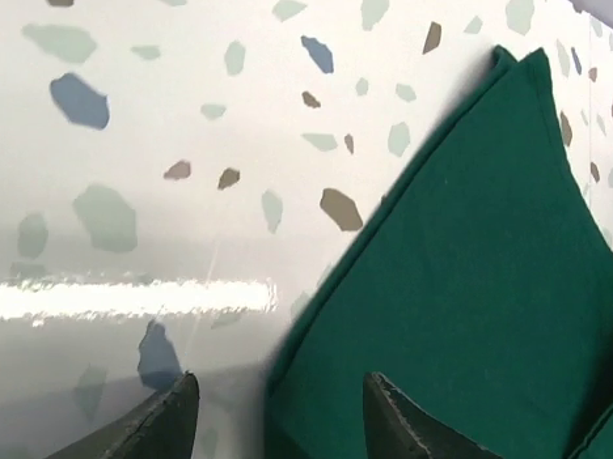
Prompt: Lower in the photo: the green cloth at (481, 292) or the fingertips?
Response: In the photo, the fingertips appear lower than the green cloth at (481, 292).

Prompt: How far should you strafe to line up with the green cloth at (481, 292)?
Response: I need to move sideways to line up with the green cloth at (481, 292), and the move is 88 millimetres right.

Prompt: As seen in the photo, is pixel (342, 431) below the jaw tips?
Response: Yes.

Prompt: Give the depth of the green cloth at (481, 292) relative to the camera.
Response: By my estimate, the green cloth at (481, 292) is 233 millimetres from the camera.

